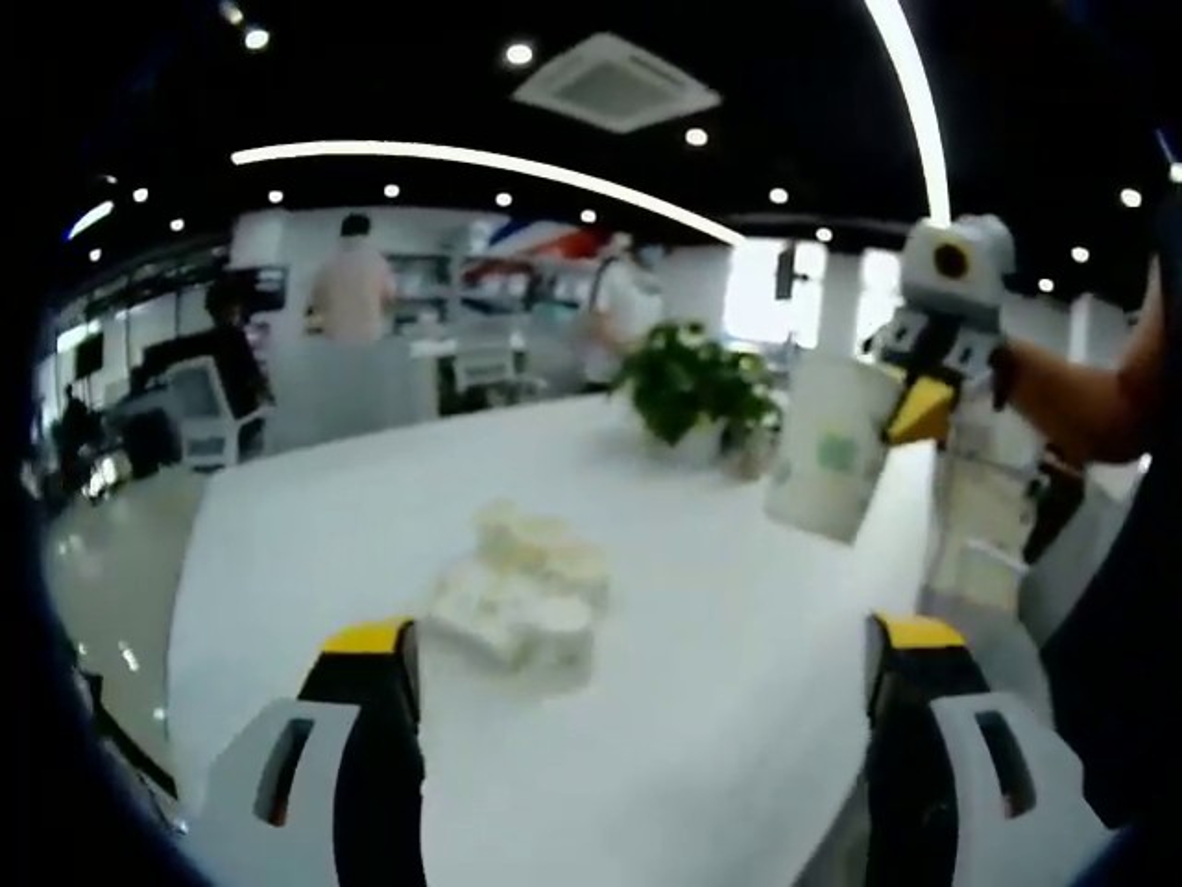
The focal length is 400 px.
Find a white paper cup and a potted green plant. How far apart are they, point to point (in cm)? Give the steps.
White paper cup: at (832, 461), depth ≈ 16.2 cm
Potted green plant: at (699, 392), depth ≈ 78.1 cm
Offset in the image plane ≈ 13.6 cm
Depth offset = 78.1 − 16.2 = 61.9 cm
Straight-line distance = √(offset in the image plane² + depth offset²) = √(13.6² + 61.9²) = 63.4 cm
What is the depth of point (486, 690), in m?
0.311
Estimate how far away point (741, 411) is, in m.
0.813
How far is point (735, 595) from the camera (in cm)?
48.4
